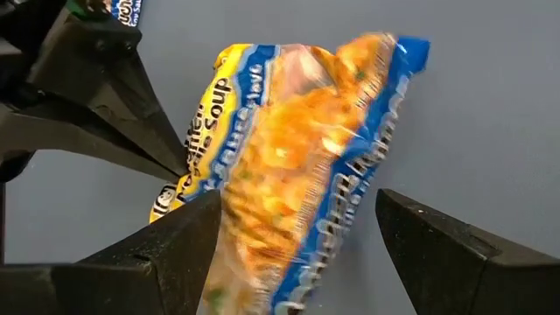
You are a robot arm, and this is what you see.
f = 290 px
Operator: how much do we shift the wrist sideways to center the fingers on the packet at x=290, y=131
Answer in inches.
Robot: Left by 0.2 inches.
Operator: Gripper-frame vertical error to the packet at x=290, y=131, in inches?
Robot: Up by 1.0 inches.
Operator: How much reach is still needed along the approach axis to get level with the packet at x=290, y=131, in inches?
Robot: Approximately 0.4 inches.
